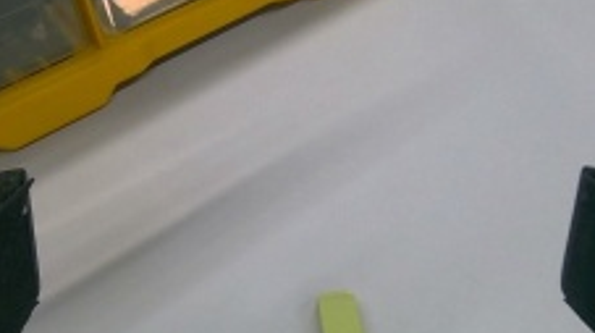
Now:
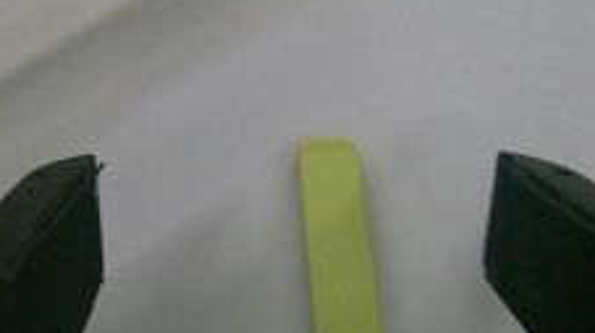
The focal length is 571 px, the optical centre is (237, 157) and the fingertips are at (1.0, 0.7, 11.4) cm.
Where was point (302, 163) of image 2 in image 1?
[321, 307]
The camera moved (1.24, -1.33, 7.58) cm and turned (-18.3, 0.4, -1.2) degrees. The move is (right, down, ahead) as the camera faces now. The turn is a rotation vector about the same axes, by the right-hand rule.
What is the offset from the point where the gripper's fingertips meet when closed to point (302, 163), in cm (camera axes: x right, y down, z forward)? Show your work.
In image 1: (321, 307)
Lens distortion: small
Without the rotation = (321, 307) rotated by (18.3, -0.4, 1.2) degrees = (313, 123)
Parallax in y = 123 - 163 = -40 px
Pixels from centre = 123 - 157 = -34 px
Depth = (focal length * move down - pixels from centre * move ahead) / parallax = (571 * (-1.33) - (-34) * 7.58) / (-40) = (-759.43 - (-257.72)) / (-40) = -501.71 / (-40) = 12.5 cm
Right of the camera = (x - centre x) * depth / focal length = (302 - 237) * 12.5 / 571 = 1.4 cm
Down from the camera = (y - centre y) * depth / focal length = (163 - 157) * 12.5 / 571 = 0.1 cm
Offset = (right, down, depth) - fingertips = (1.4, 0.1, 12.5) - (1.0, 0.7, 11.4) = (0.4, -0.6, 1.1) cm
Would the fingertips close on that exact spot? maybe
